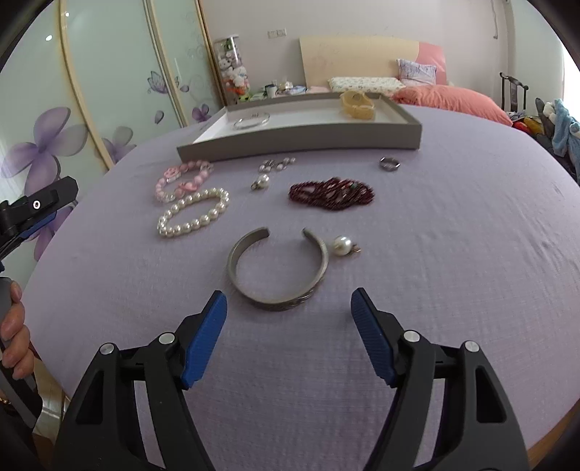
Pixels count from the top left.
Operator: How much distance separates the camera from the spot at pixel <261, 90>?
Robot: 74.5 in
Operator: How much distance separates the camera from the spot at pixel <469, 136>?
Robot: 10.4 in
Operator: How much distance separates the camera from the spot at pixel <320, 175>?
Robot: 8.6 in
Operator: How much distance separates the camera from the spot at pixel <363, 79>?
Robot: 61.9 in
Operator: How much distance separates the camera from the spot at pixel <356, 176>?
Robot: 8.2 in
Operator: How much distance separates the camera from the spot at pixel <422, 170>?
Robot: 8.0 in
